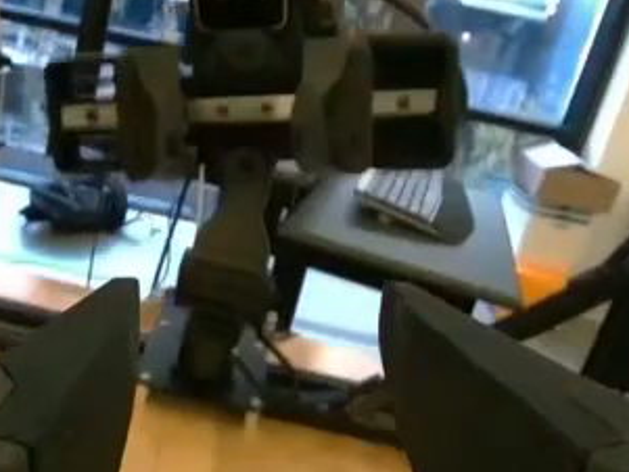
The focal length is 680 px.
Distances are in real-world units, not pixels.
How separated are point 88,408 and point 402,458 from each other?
25.86 inches

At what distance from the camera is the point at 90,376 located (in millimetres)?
73

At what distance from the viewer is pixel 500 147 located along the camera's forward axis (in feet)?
12.232

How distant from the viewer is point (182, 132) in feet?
1.028

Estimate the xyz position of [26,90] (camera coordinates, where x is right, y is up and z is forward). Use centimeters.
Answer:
(-148.0, 74.4, 324.6)

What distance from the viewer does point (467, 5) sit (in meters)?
3.496

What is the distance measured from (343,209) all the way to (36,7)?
268.1 cm

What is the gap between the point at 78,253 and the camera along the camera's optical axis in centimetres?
279.3

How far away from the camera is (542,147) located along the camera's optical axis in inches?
144.54

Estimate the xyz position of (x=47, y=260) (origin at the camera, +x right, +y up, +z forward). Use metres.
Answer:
(-1.109, -0.103, 2.671)

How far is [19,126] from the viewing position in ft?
10.789

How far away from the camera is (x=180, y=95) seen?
308 mm

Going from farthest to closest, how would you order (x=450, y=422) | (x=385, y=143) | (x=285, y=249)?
(x=285, y=249)
(x=385, y=143)
(x=450, y=422)

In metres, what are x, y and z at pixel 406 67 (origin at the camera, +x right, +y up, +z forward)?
(0.041, 0.078, 0.319)

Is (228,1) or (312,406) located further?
(312,406)

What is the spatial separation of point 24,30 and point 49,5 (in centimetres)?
18.6

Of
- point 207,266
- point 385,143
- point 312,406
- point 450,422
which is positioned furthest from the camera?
point 312,406

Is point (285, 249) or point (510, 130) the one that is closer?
point (285, 249)

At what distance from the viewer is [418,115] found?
324 mm

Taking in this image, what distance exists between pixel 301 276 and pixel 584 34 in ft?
10.063

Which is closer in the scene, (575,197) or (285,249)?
(285,249)

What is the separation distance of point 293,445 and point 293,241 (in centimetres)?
41.0

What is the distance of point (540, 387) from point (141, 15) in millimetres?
3385
